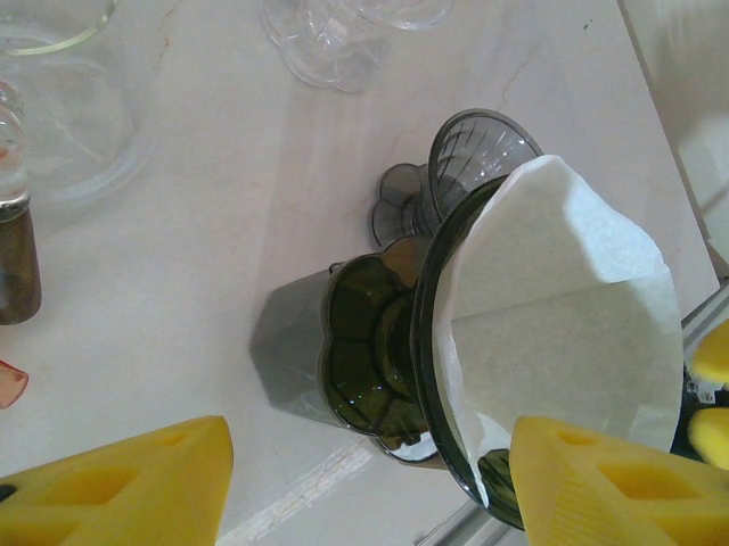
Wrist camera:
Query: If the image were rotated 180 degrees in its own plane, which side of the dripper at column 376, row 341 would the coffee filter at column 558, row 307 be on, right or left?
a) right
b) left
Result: b
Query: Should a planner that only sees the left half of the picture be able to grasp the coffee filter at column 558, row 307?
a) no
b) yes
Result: a
